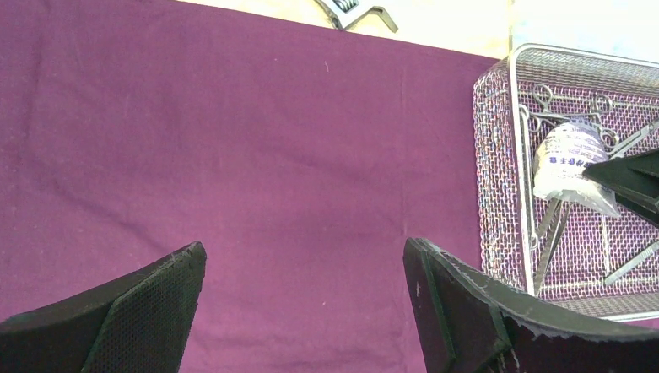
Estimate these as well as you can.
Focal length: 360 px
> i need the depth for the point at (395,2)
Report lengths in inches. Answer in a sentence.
The point at (395,2) sits 14.2 inches from the camera.
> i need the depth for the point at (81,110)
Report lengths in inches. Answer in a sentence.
The point at (81,110) sits 11.0 inches from the camera.
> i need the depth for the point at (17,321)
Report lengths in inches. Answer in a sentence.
The point at (17,321) sits 2.8 inches from the camera.
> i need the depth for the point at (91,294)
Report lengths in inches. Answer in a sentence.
The point at (91,294) sits 3.5 inches from the camera.
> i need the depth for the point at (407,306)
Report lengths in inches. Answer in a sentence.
The point at (407,306) sits 13.1 inches from the camera.
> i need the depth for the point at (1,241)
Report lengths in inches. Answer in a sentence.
The point at (1,241) sits 10.1 inches from the camera.
